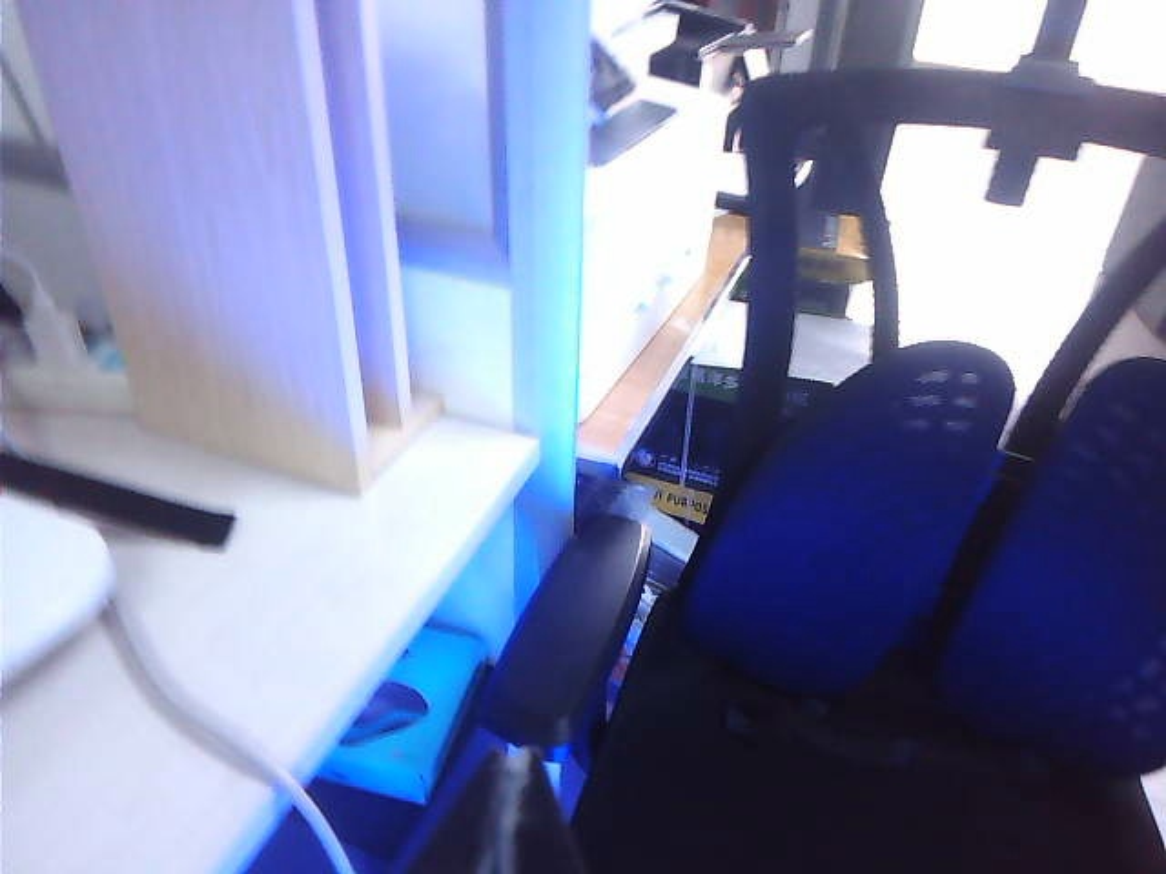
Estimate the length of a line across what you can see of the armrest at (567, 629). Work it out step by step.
Physical size ≈ 7.7 cm
Edges: (526, 609), (616, 653)
Apparent size = √((616 - 526)² + (653 - 609)²) = 100 px
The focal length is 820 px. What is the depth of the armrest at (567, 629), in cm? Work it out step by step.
Distance = focal length × physical size / apparent size = 820 × 7.7 / 100 = 63.1 cm
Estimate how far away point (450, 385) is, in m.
0.672
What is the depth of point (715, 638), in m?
0.809
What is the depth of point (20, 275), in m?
0.612
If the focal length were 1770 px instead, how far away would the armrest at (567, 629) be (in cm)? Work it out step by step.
Distance = focal length × physical size / apparent size = 1770 × 7.7 / 100 = 136.3 cm
